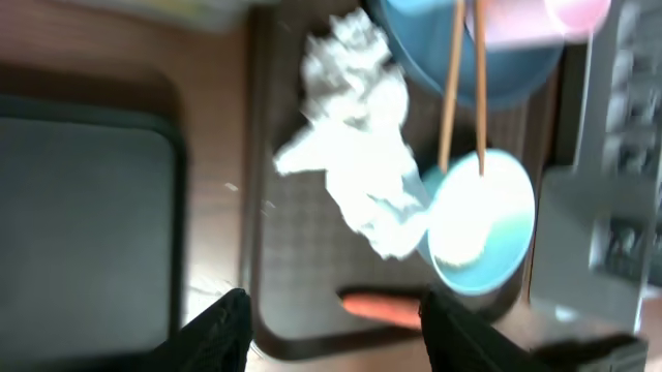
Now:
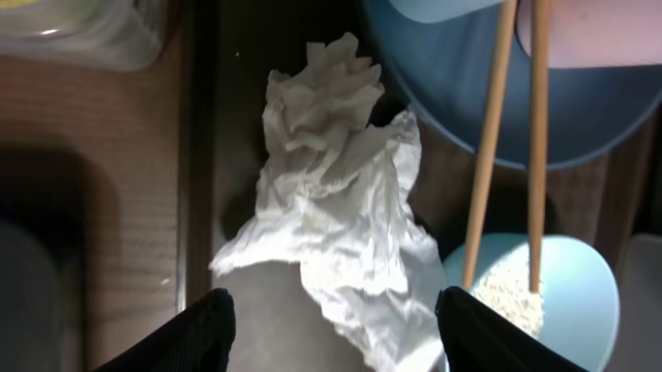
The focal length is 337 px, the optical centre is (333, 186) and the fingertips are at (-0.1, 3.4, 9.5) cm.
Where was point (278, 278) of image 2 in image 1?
[309, 186]
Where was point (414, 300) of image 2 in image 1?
[406, 193]
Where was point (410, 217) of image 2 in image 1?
[402, 140]
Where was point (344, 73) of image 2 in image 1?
[361, 35]
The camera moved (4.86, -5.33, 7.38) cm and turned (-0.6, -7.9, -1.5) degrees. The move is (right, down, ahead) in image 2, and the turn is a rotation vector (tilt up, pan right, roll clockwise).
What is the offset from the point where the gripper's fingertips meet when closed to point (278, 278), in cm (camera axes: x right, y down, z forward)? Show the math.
Same point in image 1: (309, 186)
Lens distortion: small
Corrected for the turn = (309, 186) rotated by (0.6, 7.9, 1.5) degrees = (356, 182)
Disparity in y = 182 - 278 = -96 px
Pixels from centre = 182 - 186 = -4 px
Depth = (focal length * move down - pixels from centre * move ahead) / disparity = (337 * (-5.33) - (-4) * 7.38) / (-96) = (-1796.21 - (-29.52)) / (-96) = -1766.69 / (-96) = 18.4 cm
Right of the camera = (x - centre x) * depth / focal length = (278 - 333) * 18.4 / 337 = -3.0 cm
Down from the camera = (y - centre y) * depth / focal length = (278 - 186) * 18.4 / 337 = 5.0 cm
Offset = (right, down, depth) - fingertips = (-3.0, 5.0, 18.4) - (-0.1, 3.4, 9.5) = (-2.9, 1.6, 8.9) cm
Would the fingertips close on that exact spot? no
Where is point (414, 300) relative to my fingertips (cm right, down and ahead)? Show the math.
Same point in image 1: (406, 193)
Lens distortion: small
Corrected for the turn = (406, 193) rotated by (0.6, 7.9, 1.5) degrees = (456, 192)
Disparity in y = 192 - 300 = -108 px
Pixels from centre = 192 - 186 = 6 px
Depth = (focal length * move down - pixels from centre * move ahead) / disparity = (337 * (-5.33) - 6 * 7.38) / (-108) = (-1796.21 - 44.28) / (-108) = -1840.49 / (-108) = 17.0 cm
Right of the camera = (x - centre x) * depth / focal length = (414 - 333) * 17.0 / 337 = 4.1 cm
Down from the camera = (y - centre y) * depth / focal length = (300 - 186) * 17.0 / 337 = 5.8 cm
Offset = (right, down, depth) - fingertips = (4.1, 5.8, 17.0) - (-0.1, 3.4, 9.5) = (4.2, 2.4, 7.5) cm
Would the fingertips close on that exact spot? no
